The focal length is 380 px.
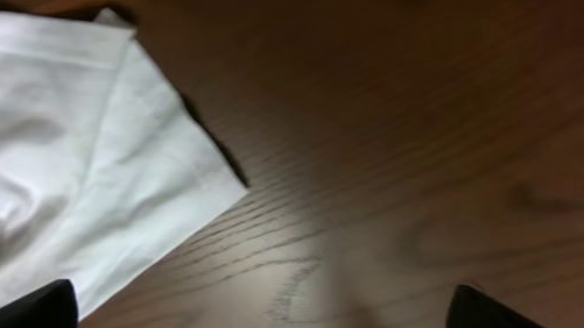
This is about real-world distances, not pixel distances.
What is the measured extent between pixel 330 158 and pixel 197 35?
0.325 ft

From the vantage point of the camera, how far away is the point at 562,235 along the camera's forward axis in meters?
0.253

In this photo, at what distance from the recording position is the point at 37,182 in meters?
0.193

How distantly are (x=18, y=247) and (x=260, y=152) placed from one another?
15.3 cm

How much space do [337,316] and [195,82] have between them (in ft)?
0.589

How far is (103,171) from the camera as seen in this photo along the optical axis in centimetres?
20.8

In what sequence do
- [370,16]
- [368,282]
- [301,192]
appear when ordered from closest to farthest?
[370,16] < [301,192] < [368,282]

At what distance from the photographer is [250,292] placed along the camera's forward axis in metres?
0.245

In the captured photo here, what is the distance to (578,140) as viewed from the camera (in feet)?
0.763

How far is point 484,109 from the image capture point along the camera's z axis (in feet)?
0.725

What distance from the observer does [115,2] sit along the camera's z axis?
0.184 meters

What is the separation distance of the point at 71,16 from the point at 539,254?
31.1 centimetres

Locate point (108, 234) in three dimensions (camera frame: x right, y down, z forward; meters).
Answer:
(-0.109, 0.042, 0.217)

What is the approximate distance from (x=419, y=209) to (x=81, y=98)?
202 millimetres

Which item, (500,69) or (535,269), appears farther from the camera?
(535,269)

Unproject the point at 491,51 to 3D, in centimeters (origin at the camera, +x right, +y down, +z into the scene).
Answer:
(10.6, -6.0, 21.1)

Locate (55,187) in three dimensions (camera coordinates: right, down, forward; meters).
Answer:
(-0.130, 0.013, 0.196)

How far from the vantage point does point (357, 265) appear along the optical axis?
0.808ft

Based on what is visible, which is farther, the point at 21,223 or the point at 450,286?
the point at 450,286

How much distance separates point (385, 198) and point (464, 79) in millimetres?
79

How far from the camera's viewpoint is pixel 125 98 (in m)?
0.197

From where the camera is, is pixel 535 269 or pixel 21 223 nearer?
pixel 21 223

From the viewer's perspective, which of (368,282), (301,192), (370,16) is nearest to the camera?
(370,16)
